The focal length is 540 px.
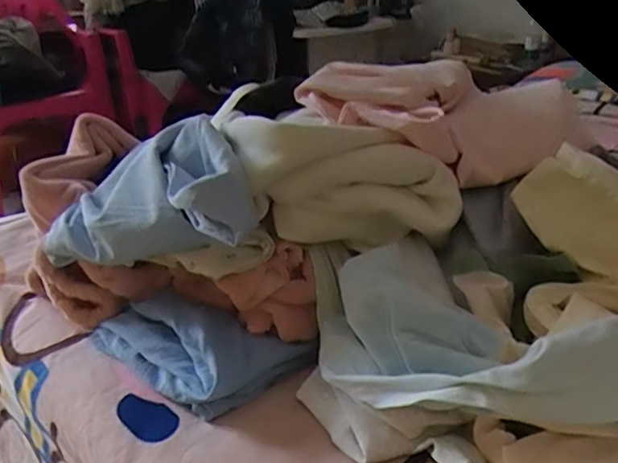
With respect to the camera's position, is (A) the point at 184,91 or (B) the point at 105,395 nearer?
(B) the point at 105,395

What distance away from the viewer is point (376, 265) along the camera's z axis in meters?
0.48

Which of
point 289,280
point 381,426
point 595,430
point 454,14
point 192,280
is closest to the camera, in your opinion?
point 595,430

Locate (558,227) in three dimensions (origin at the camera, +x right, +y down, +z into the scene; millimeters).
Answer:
(234, -4, 507)

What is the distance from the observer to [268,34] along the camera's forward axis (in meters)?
1.65

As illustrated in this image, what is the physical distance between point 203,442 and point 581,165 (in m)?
0.42

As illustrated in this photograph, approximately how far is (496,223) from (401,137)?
13.2cm

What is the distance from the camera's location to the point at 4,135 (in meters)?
1.93

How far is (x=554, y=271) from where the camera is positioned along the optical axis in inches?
19.48

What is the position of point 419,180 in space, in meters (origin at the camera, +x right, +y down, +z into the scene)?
(0.107, -0.049, 0.520)

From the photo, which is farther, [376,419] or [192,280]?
[192,280]

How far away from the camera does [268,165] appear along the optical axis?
0.48 meters

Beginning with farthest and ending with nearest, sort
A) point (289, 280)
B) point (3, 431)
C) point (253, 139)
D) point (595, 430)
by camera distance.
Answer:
point (3, 431)
point (289, 280)
point (253, 139)
point (595, 430)

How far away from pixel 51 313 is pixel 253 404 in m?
0.28

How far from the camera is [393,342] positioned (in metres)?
0.44

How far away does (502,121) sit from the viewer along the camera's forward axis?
57.2cm

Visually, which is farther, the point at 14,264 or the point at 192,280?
the point at 14,264

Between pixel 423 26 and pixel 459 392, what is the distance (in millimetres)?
2055

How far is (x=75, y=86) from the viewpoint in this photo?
1.99 m

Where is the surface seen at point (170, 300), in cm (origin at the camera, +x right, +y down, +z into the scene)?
(-15.4, 7.6, 59.9)

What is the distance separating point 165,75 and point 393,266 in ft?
5.81

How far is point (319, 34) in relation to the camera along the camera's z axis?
163.0 centimetres

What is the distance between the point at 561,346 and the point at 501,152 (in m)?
0.24
